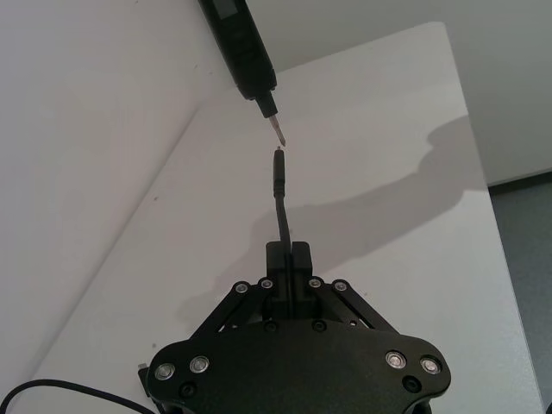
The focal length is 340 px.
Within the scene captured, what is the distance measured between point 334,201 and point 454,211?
0.12 meters

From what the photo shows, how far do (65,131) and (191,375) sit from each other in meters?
0.47

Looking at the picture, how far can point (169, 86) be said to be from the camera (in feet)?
2.25

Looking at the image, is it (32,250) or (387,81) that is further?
(387,81)

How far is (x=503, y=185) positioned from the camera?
122.7cm

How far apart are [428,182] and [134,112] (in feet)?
1.59

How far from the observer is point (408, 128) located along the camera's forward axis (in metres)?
0.47

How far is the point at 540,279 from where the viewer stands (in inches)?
36.24

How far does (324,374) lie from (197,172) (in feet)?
1.57

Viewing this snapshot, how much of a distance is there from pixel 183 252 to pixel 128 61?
15.01 inches

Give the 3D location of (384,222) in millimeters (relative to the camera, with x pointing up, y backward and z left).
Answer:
(-15, -344, -111)

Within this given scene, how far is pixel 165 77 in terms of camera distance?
0.68 m

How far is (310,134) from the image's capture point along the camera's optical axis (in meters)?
0.54

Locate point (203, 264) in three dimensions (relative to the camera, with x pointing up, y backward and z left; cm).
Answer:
(-6.2, -37.6, 7.9)

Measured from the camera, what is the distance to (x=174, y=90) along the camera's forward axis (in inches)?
27.53

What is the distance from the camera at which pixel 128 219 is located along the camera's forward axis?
53.6 cm

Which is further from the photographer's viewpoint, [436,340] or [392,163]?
[392,163]

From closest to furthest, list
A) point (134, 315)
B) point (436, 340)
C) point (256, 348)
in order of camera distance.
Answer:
1. point (256, 348)
2. point (436, 340)
3. point (134, 315)

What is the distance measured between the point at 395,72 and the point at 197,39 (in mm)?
472

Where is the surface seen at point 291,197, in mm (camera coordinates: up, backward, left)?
(14, -422, -21)

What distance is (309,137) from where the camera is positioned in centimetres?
52.8

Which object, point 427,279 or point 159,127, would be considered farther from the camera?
point 159,127

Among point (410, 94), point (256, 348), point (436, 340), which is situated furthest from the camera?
point (410, 94)
